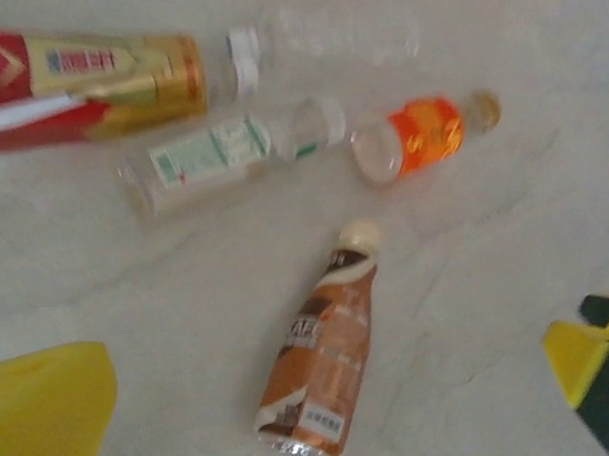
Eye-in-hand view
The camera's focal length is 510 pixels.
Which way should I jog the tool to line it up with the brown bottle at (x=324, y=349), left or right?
left

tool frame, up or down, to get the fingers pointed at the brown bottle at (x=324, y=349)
down

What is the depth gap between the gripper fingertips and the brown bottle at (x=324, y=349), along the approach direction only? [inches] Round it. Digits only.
7

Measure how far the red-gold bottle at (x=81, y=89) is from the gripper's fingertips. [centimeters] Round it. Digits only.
28

